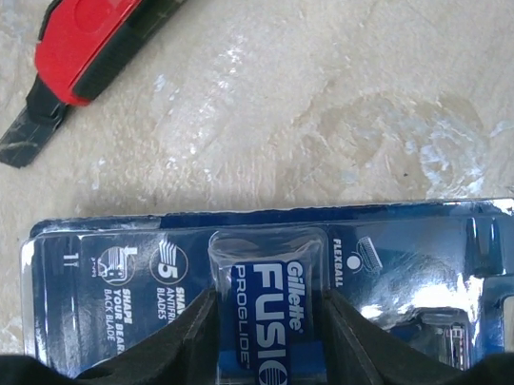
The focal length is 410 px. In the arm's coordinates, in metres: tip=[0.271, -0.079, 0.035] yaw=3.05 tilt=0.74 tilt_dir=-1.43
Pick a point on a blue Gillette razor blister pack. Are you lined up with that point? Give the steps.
Blue Gillette razor blister pack: at (428, 263)
Where the gripper would land, going straight down: (272, 295)
Gap right in the picture: about 0.055 m
Gap up in the picture: about 0.010 m
Picture right, in the arm's axes = (cos(yaw), sin(yaw)) = (cos(3.05), sin(3.05)) = (-0.996, 0.091)
Picture up, in the arm's axes = (-sin(yaw), cos(yaw)) = (-0.091, -0.996)
Move = gap right * picture right + gap up * picture up = 0.055 * (-0.996, 0.091) + 0.010 * (-0.091, -0.996) = (-0.056, -0.005) m
Goal = tip + move = (0.271, -0.079) + (-0.056, -0.005) = (0.215, -0.084) m
Length of the move = sqrt((-0.056)^2 + (-0.005)^2) = 0.056 m
Lined up (within 0.02 m)? 0.056 >= 0.02, so no
